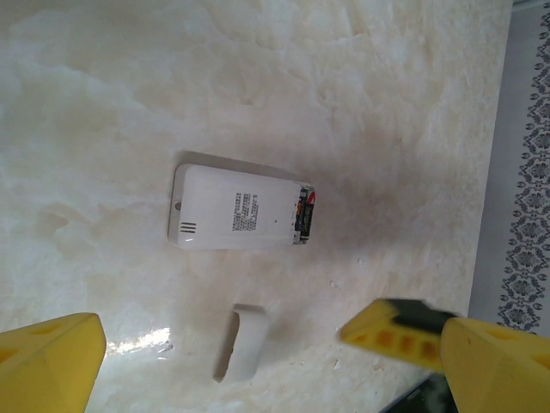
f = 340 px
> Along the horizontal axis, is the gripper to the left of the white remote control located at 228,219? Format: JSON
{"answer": false}
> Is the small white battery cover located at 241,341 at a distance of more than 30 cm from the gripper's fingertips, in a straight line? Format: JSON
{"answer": false}
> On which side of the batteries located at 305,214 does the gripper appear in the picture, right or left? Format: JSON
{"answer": "left"}
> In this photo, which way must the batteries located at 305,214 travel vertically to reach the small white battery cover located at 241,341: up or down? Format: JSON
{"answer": "down"}
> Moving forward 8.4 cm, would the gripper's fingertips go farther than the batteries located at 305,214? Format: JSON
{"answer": false}
